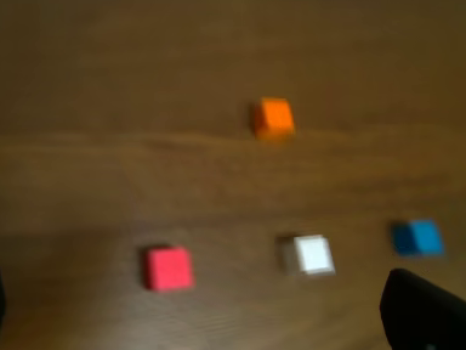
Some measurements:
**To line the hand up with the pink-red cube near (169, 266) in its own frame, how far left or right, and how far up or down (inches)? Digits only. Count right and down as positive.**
[-0.7, 4.9]

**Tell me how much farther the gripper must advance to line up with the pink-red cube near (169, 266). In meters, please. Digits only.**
0.138

